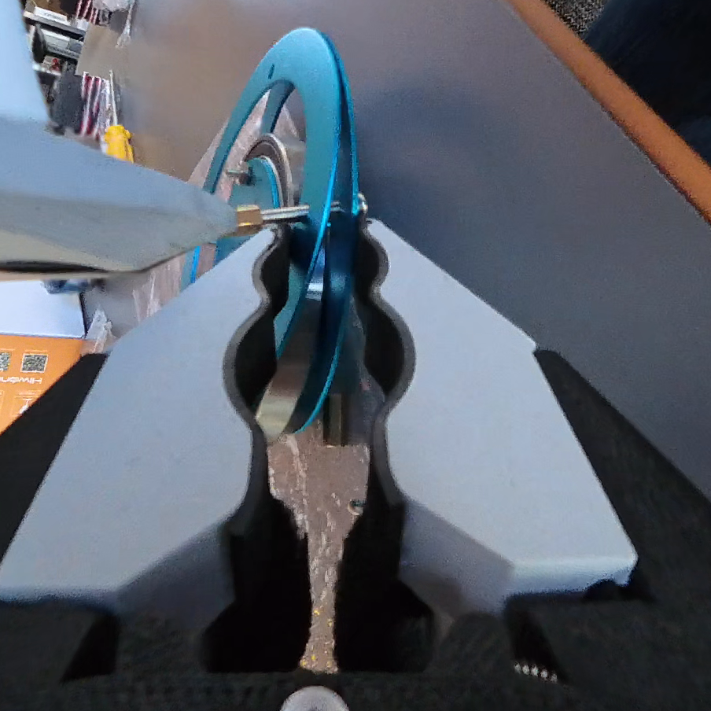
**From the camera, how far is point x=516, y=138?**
143mm

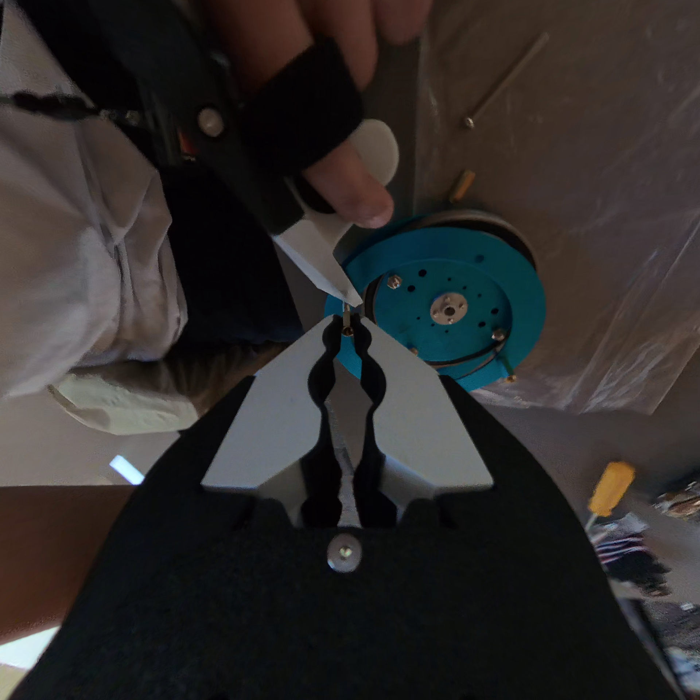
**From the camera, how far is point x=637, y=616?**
1779mm

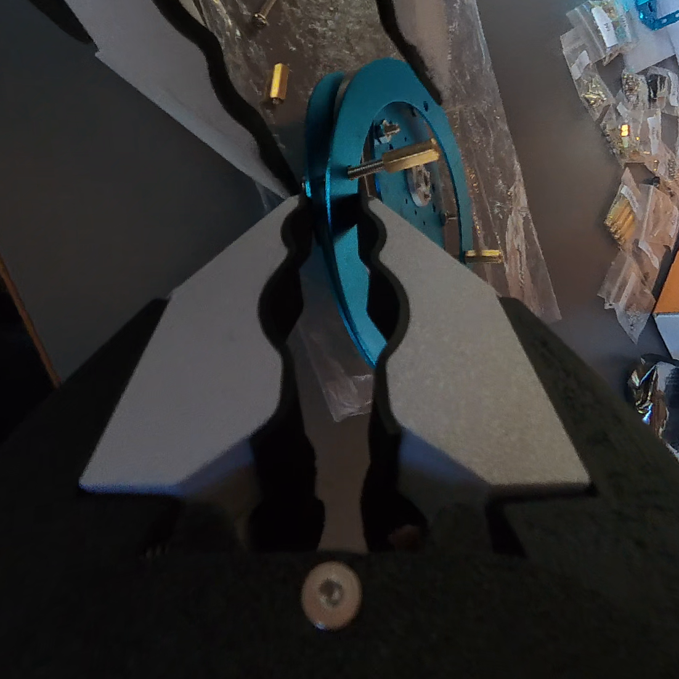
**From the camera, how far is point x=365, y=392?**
220mm

